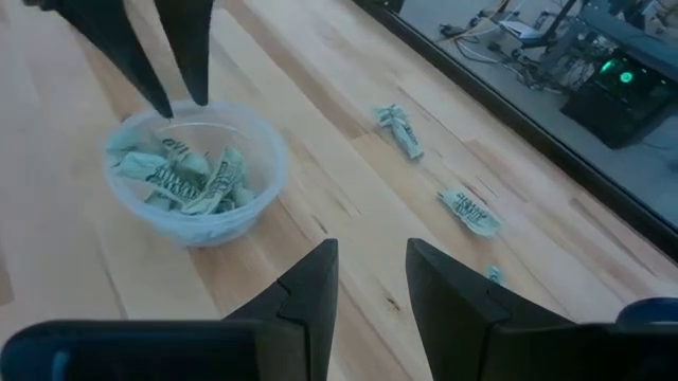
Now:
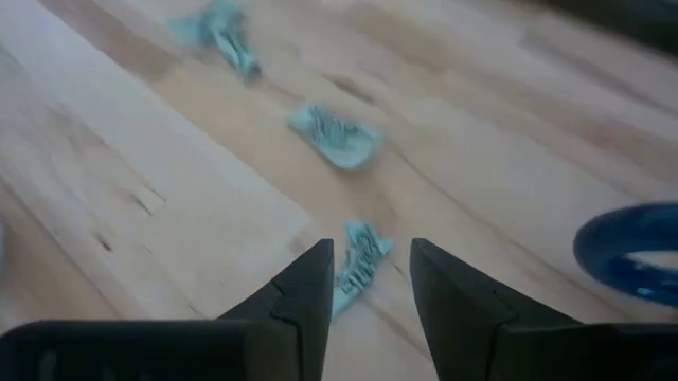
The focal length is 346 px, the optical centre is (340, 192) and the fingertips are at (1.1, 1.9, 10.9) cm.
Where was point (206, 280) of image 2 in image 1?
[381, 264]
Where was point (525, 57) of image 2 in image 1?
[574, 212]
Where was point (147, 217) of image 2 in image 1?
[348, 218]
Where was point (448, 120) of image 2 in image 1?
[531, 231]
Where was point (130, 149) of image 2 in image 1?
[336, 174]
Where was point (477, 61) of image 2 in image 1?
[546, 204]
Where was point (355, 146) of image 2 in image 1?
[483, 225]
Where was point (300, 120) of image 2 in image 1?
[449, 197]
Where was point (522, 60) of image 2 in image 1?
[572, 214]
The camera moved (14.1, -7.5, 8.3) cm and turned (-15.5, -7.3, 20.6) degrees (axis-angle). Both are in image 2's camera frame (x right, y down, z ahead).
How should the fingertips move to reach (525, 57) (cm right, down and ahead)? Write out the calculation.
Same point in image 1: (574, 212)
Lens distortion: small
Without the rotation = (574, 212) rotated by (15.5, 7.3, -20.6) degrees = (633, 8)
Shift in x = 633 - 525 = 108 px
Pixels from centre = 633 - 340 = 293 px
Depth = (focal length * move right - pixels from centre * move ahead) / shift = (346 * 14.1 - 293 * 8.3) / 108 = (4878.6 - 2431.9) / 108 = 2446.7 / 108 = 22.7 cm
Right of the camera: about 12.3 cm
Down from the camera: about -9.0 cm
Offset = (right, down, depth) - fingertips = (12.3, -9.0, 22.7) - (1.1, 1.9, 10.9) = (11.2, -10.9, 11.8) cm
Between the fingers? no
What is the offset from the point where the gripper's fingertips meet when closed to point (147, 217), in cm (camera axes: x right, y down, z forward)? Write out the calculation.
Same point in image 1: (348, 218)
Lens distortion: small
Without the rotation = (348, 218) rotated by (15.5, 7.3, -20.6) degrees = (384, 112)
Shift in x = 384 - 147 = 237 px
Pixels from centre = 384 - 340 = 44 px
Depth = (focal length * move right - pixels from centre * move ahead) / shift = (346 * 14.1 - 44 * 8.3) / 237 = (4878.6 - 365.2) / 237 = 4513.4 / 237 = 19.0 cm
Right of the camera = (x - centre x) * depth / focal length = (147 - 340) * 19.0 / 346 = -10.6 cm
Down from the camera = (y - centre y) * depth / focal length = (217 - 192) * 19.0 / 346 = 1.4 cm
Offset = (right, down, depth) - fingertips = (-10.6, 1.4, 19.0) - (1.1, 1.9, 10.9) = (-11.7, -0.5, 8.1) cm
Between the fingers? no
